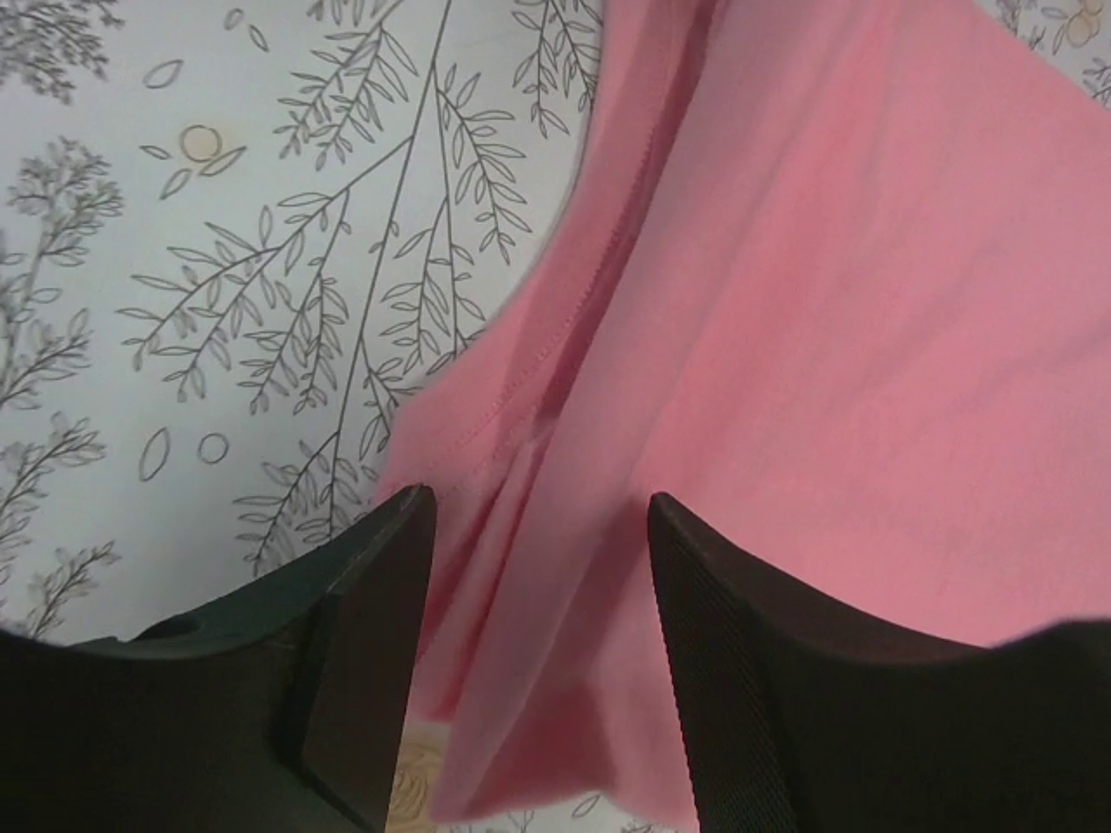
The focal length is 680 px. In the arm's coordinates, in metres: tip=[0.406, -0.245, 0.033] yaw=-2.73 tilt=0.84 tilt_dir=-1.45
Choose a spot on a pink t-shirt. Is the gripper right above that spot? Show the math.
Pink t-shirt: pixel (834, 313)
Where the gripper would land: (535, 505)
Offset right in the picture ≈ 0.072 m
Offset up in the picture ≈ 0.043 m
Picture right, in the arm's axes = (cos(yaw), sin(yaw)) = (cos(-2.73), sin(-2.73)) = (-0.916, -0.400)
Picture up, in the arm's axes = (-sin(yaw), cos(yaw)) = (0.400, -0.916)
Move = offset right · picture right + offset up · picture up = 0.072 · (-0.916, -0.400) + 0.043 · (0.400, -0.916) = (-0.049, -0.068) m
New position = tip + move = (0.406, -0.245) + (-0.049, -0.068) = (0.357, -0.313) m
Distance to move = √((-0.049)² + (-0.068)²) = 0.084 m
Lined up (within 0.02 m)? 0.084 ≥ 0.02, so no
